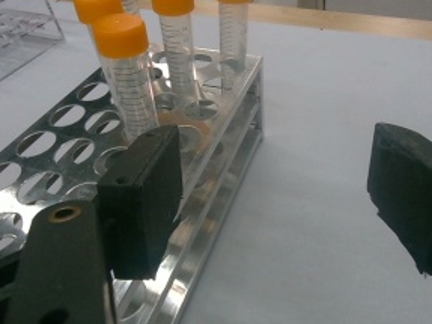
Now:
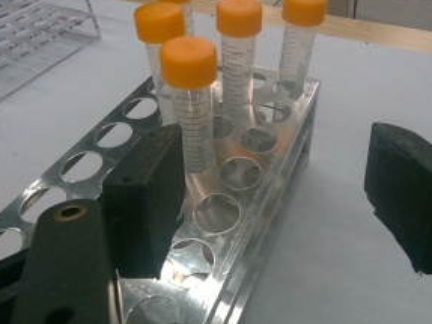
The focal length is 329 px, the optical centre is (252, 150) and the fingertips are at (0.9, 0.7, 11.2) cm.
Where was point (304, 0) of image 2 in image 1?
out of view
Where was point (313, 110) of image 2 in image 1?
[259, 85]
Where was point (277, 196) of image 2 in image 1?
[224, 164]
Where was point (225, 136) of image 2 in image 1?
[169, 109]
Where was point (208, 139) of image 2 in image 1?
[149, 108]
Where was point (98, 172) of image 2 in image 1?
[52, 147]
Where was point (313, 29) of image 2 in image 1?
[245, 6]
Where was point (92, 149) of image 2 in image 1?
[47, 129]
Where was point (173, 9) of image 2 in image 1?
out of view
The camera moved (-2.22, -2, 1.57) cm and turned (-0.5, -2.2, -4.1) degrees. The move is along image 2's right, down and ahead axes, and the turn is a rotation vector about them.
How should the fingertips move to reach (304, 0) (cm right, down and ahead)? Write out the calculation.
In image 1: out of view, so can't triangulate
Depth by eye ~ 15.2 cm
Right of the camera = (x - centre x) * depth / focal length = (304 - 252) * 15.2 / 329 = 2.4 cm
Down from the camera = (y - centre y) * depth / focal length = (0 - 150) * 15.2 / 329 = -6.9 cm
From the fingertips = (right, down, depth) - fingertips = (2.4, -6.9, 15.2) - (0.9, 0.7, 11.2) = (1.5, -7.6, 4.0) cm
Between the fingers? no
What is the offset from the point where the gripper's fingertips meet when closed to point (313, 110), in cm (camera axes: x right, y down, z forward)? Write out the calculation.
In image 1: (259, 85)
Lens distortion: small
Without the rotation = (259, 85) rotated by (0.5, 2.2, 4.1) degrees = (276, 83)
Parallax in x = 276 - 313 = -37 px
Pixels from centre = 276 - 252 = 24 px
Depth = (focal length * move right - pixels from centre * move ahead) / parallax = (329 * (-2.22) - 24 * 1.57) / (-37) = (-730.38 - 37.68) / (-37) = -768.06 / (-37) = 20.8 cm
Right of the camera = (x - centre x) * depth / focal length = (313 - 252) * 20.8 / 329 = 3.9 cm
Down from the camera = (y - centre y) * depth / focal length = (110 - 150) * 20.8 / 329 = -2.5 cm
From the fingertips = (right, down, depth) - fingertips = (3.9, -2.5, 20.8) - (0.9, 0.7, 11.2) = (3.0, -3.2, 9.6) cm
Between the fingers? no
